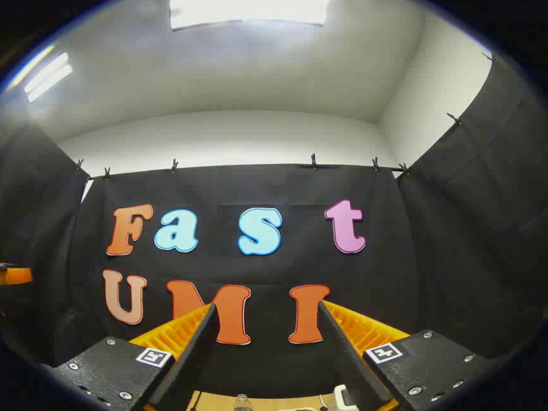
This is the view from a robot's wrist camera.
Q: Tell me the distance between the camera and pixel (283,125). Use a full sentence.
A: The z-distance from the camera to pixel (283,125) is 189.6cm.
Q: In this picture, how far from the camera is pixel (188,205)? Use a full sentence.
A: The camera's distance to pixel (188,205) comes out to 87.6cm.
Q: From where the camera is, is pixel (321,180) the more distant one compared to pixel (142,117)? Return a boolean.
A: False
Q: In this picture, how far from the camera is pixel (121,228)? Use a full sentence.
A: Relative to the camera, pixel (121,228) sits at a depth of 79.0cm.
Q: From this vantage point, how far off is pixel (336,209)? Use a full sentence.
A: Pixel (336,209) appears at a camera distance of 90.0cm.
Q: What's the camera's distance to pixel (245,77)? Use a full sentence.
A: Seen from the camera, pixel (245,77) lies at a depth of 160.7cm.
